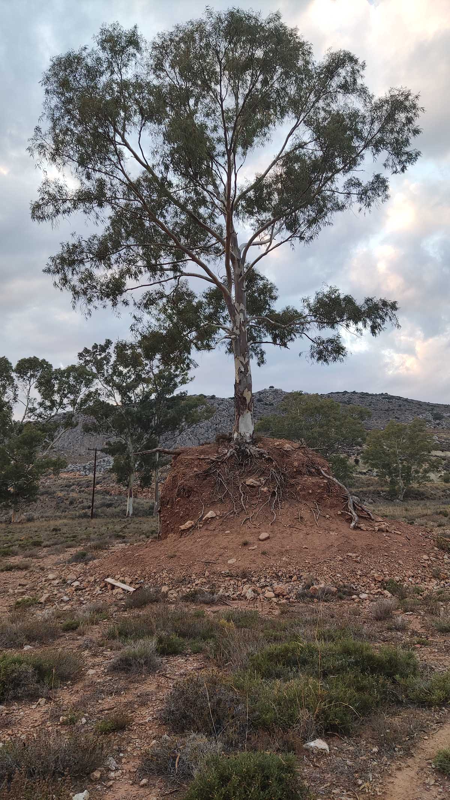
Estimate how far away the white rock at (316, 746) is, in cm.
340.8
